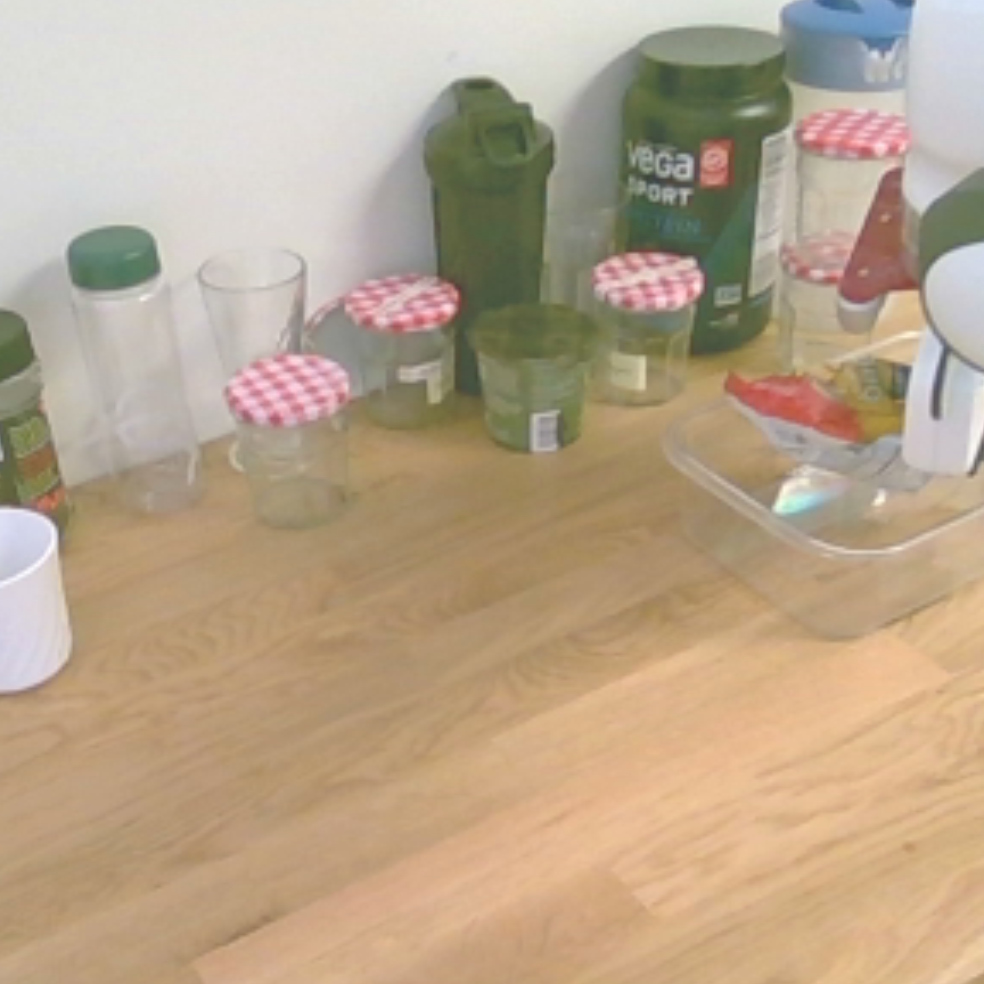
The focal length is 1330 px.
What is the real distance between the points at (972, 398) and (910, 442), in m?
0.045
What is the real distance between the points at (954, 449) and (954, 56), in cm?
20.1
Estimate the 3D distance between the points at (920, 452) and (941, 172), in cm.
14.6
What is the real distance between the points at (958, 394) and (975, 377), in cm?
1.2
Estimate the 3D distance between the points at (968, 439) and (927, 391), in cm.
3.5
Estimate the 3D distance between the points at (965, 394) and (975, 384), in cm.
0.7
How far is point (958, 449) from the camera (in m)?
0.696
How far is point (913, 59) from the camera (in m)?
0.614
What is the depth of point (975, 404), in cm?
67.3
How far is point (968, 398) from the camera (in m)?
0.671
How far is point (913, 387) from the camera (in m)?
0.684
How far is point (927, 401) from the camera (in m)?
0.684
